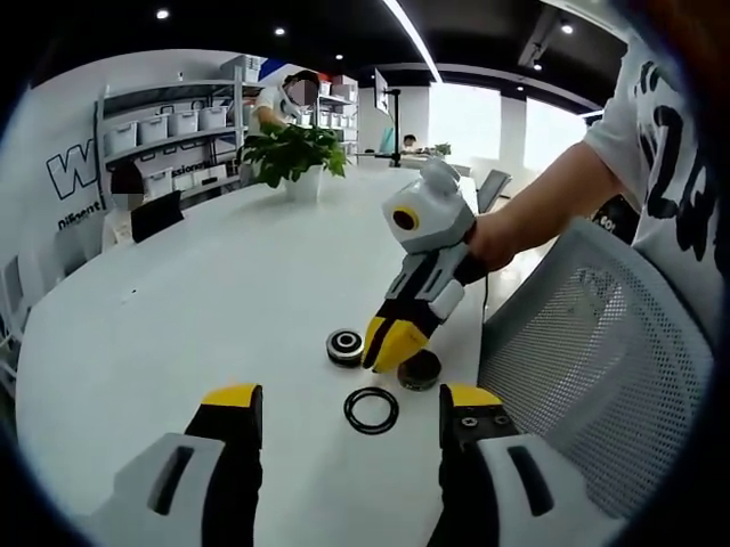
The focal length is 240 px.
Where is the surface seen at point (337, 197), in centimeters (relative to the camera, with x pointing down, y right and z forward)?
(-29.3, -8.9, 84.9)

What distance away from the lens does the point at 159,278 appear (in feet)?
1.256

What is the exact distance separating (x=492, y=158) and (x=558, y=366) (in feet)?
17.282

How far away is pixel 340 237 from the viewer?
527 mm

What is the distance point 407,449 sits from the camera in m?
0.162

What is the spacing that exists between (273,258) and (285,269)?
59 millimetres

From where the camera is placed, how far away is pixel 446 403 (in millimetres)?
94

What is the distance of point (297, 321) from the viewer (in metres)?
0.298

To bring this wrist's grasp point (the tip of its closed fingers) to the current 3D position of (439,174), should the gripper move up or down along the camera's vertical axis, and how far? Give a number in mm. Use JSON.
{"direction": "up", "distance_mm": 149}

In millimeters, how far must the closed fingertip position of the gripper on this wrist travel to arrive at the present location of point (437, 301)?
97

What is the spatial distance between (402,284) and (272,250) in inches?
13.20

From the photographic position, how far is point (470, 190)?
1.056 metres

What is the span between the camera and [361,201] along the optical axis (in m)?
0.804

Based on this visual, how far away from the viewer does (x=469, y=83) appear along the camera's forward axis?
3464mm

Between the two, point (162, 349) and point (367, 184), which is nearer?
point (162, 349)

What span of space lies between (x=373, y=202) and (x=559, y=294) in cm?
66.9

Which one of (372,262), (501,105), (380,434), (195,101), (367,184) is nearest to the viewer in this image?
(380,434)

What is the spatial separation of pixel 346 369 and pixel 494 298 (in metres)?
1.752

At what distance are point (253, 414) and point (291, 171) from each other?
0.795 meters

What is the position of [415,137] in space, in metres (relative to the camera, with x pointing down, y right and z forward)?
(-3.020, 1.166, 4.481)

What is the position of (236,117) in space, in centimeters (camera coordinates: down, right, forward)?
(-158.3, -123.3, 177.2)

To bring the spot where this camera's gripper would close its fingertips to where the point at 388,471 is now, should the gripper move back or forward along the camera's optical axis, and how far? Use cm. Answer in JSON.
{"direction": "forward", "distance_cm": 3.0}

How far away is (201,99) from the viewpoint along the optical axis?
171.0 centimetres

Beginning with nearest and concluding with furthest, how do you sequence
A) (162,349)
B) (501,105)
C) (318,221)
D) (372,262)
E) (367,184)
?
1. (162,349)
2. (372,262)
3. (318,221)
4. (367,184)
5. (501,105)

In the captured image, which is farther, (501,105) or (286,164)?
(501,105)

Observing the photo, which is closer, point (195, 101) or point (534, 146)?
point (195, 101)

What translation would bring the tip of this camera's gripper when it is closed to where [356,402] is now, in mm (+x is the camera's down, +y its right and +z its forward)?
(58, -8, 89)
